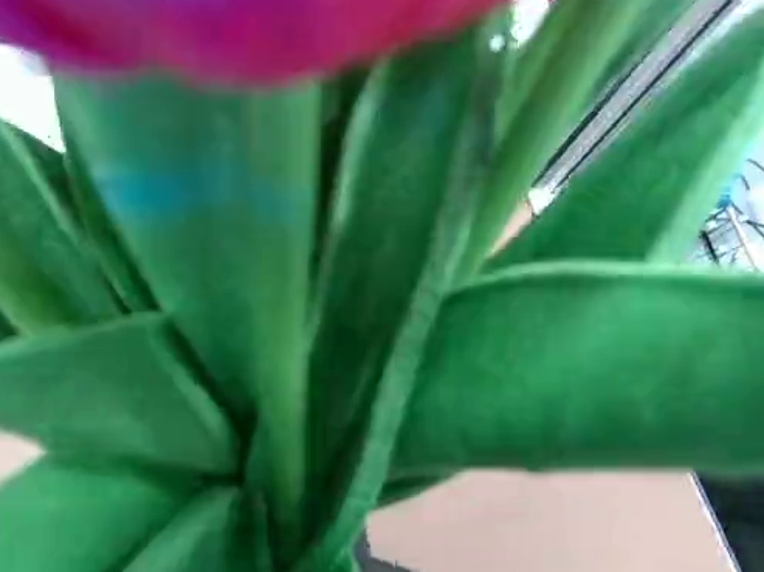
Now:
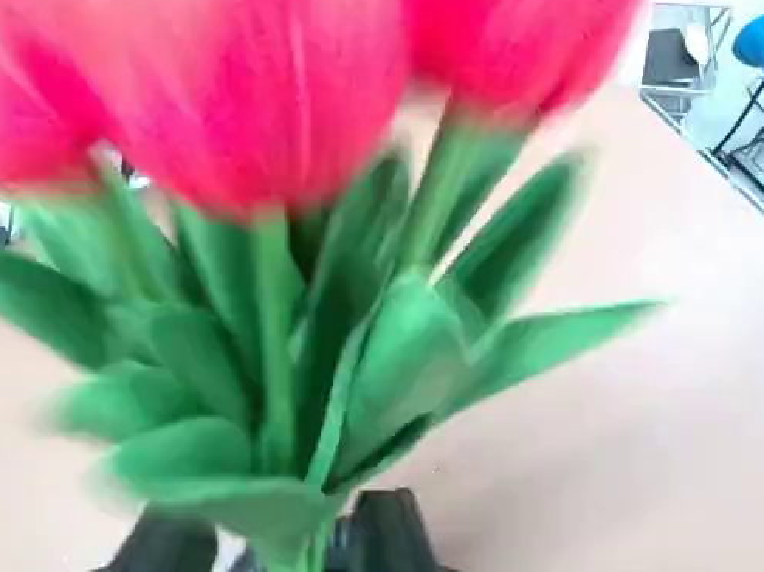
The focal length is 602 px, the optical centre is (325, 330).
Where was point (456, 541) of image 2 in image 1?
[398, 558]
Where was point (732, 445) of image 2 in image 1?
[580, 528]
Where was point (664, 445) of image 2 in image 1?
[540, 520]
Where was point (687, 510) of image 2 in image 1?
[542, 564]
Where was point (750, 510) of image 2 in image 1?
[579, 570]
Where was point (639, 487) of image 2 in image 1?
[517, 544]
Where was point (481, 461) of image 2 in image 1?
[424, 509]
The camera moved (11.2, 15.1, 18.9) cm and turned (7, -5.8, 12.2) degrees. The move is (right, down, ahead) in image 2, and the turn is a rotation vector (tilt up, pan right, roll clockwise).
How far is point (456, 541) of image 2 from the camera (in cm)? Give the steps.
Match in image 1: (398, 558)
Lens distortion: small
With the camera's turn undone = (398, 558) rotated by (-7, 5.8, -12.2) degrees = (525, 623)
Shift in y = 623 - 541 = 82 px
Pixels from centre = 623 - 330 = 293 px
Depth = (focal length × move down - pixels from centre × move ahead) / shift = (602 × 15.1 - 293 × 18.9) / 82 = (9090.2 - 5537.7) / 82 = 3552.5 / 82 = 43.3 cm
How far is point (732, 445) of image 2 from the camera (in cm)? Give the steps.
Match in image 1: (580, 528)
Lens distortion: small
With the camera's turn undone = (580, 528) rotated by (-7, 5.8, -12.2) degrees = (718, 554)
Shift in y = 554 - 445 = 109 px
Pixels from centre = 554 - 330 = 224 px
Depth = (focal length × move down - pixels from centre × move ahead) / shift = (602 × 15.1 - 224 × 18.9) / 109 = (9090.2 - 4233.6) / 109 = 4856.6 / 109 = 44.6 cm
